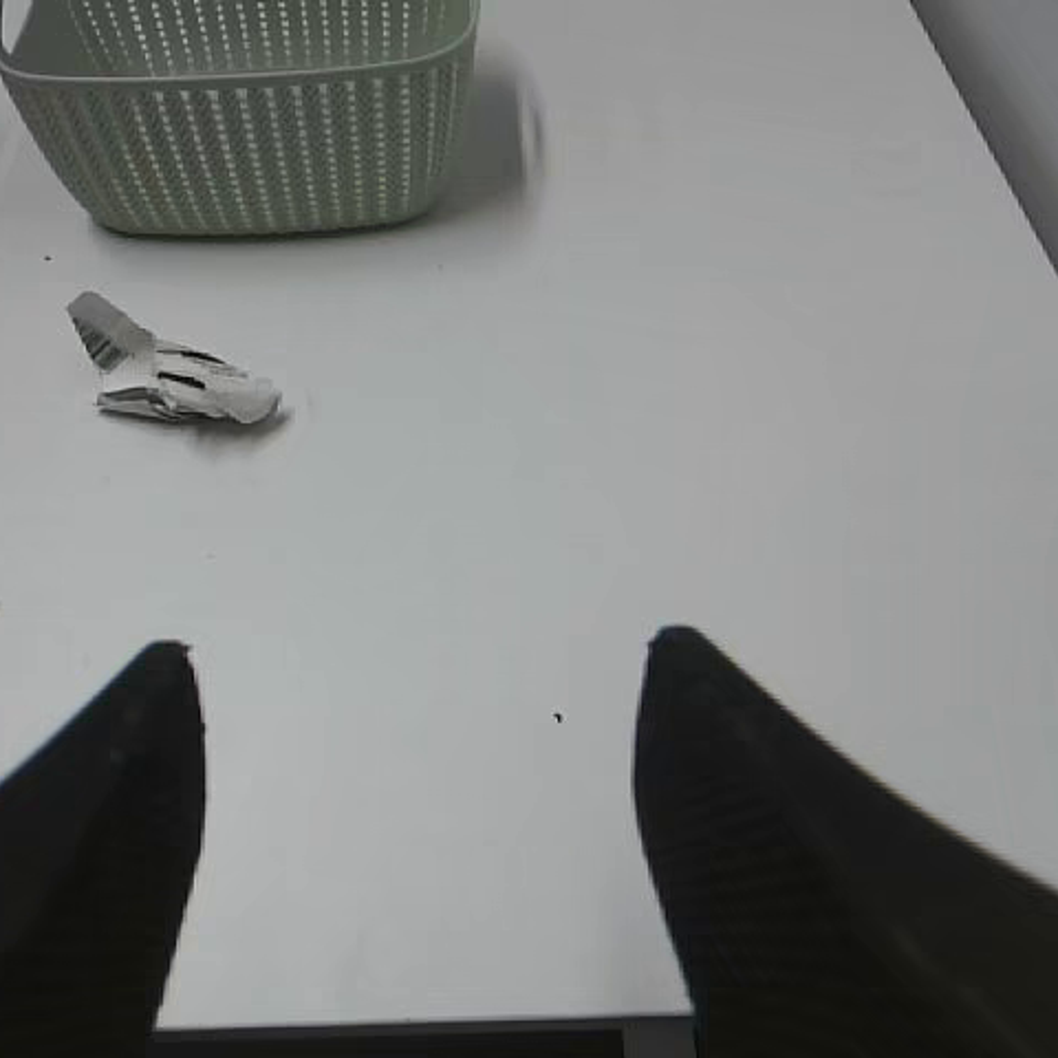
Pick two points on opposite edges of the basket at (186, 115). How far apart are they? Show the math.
Actual size: about 18.6 cm
Edge pixels: (23, 117), (461, 117)
Apparent size = 461 - 23 = 438 px
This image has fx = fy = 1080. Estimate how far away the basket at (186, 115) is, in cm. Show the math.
Depth = focal length * actual size / apparent size = 1080 * 18.6 / 438 = 45.9 cm
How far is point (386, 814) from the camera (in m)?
0.344
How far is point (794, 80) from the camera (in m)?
0.564
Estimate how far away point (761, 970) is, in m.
0.086
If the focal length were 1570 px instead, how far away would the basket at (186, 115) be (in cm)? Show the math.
Depth = focal length * actual size / apparent size = 1570 * 18.6 / 438 = 66.7 cm
